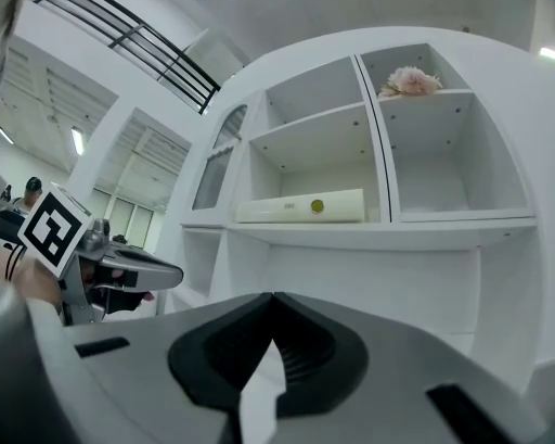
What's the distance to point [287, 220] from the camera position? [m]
about 0.354 m

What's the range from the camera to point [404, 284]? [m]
about 0.370 m

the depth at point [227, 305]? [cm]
about 9.0 cm

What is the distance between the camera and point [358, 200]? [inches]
about 10.8 in

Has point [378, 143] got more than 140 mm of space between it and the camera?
yep

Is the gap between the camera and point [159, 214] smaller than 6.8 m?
yep

